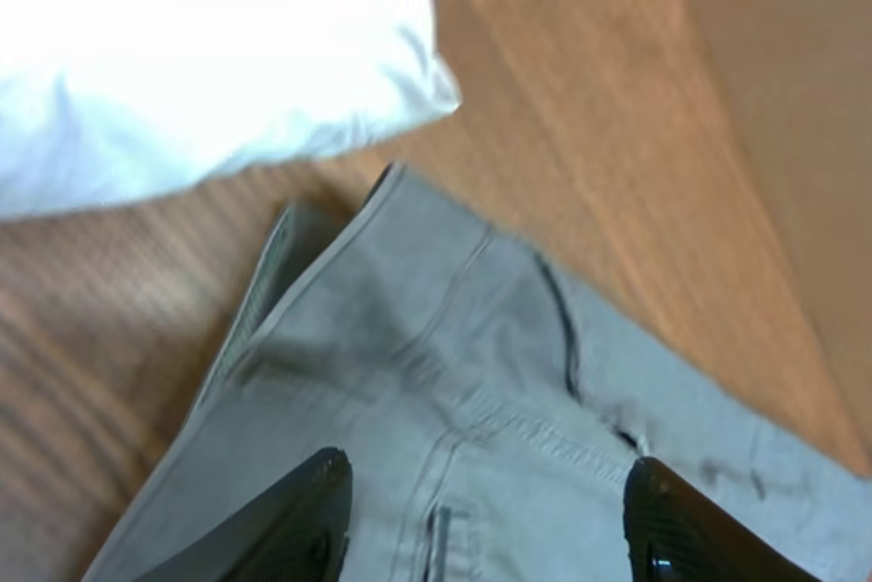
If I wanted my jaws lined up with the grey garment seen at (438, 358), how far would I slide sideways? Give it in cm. Left 2.2 centimeters
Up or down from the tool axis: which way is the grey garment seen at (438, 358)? Down
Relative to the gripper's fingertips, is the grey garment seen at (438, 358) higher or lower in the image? Higher
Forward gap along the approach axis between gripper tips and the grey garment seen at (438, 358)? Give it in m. 0.114 meters
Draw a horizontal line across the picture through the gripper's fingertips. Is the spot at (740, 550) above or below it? Below
